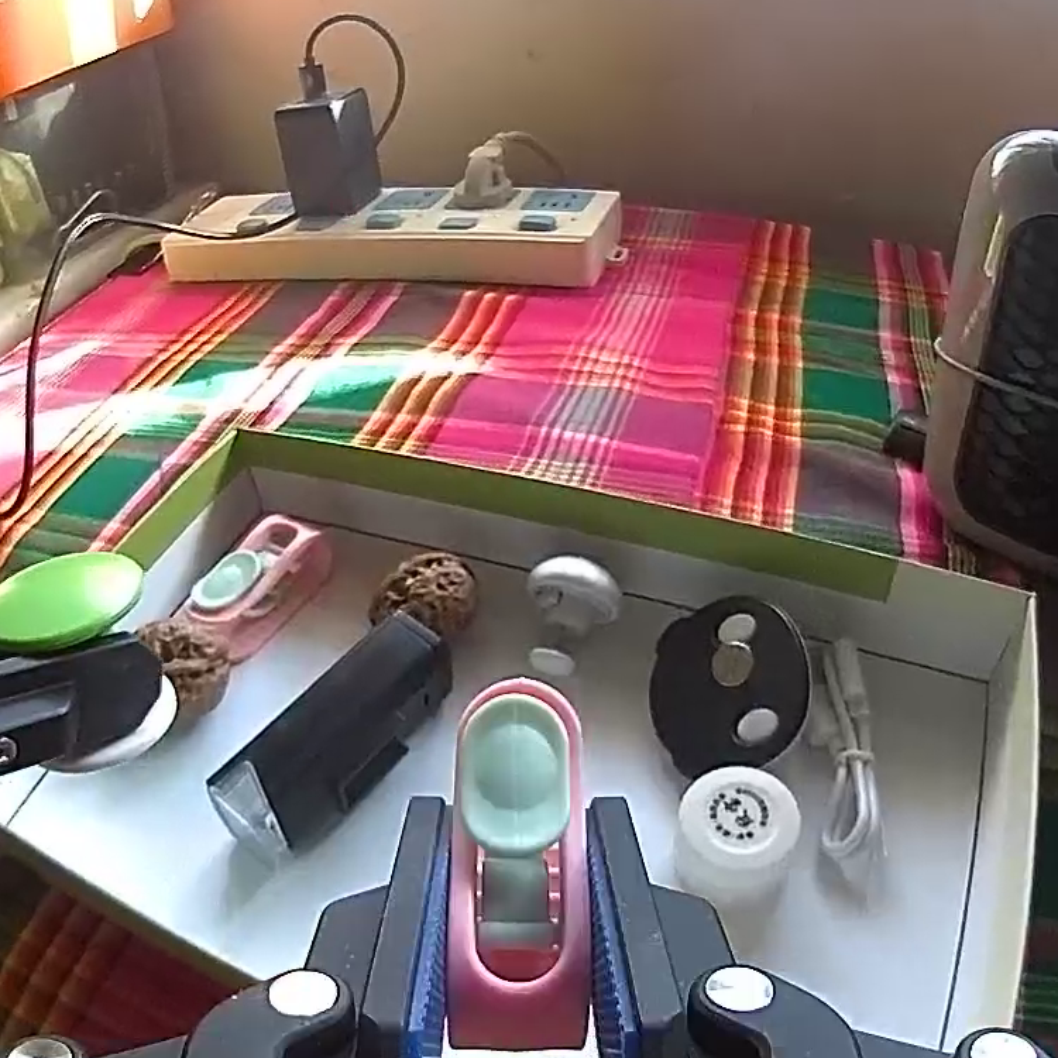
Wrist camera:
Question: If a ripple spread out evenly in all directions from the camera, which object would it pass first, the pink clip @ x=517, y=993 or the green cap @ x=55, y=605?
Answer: the pink clip

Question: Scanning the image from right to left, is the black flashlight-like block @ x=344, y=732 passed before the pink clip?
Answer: no

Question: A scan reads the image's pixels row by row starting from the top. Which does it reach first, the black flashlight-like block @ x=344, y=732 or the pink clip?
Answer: the black flashlight-like block

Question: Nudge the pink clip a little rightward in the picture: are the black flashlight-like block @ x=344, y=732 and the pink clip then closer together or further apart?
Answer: further apart

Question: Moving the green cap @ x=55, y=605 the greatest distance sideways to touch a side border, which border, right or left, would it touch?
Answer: right

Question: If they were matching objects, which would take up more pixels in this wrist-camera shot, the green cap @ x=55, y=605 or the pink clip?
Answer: the pink clip

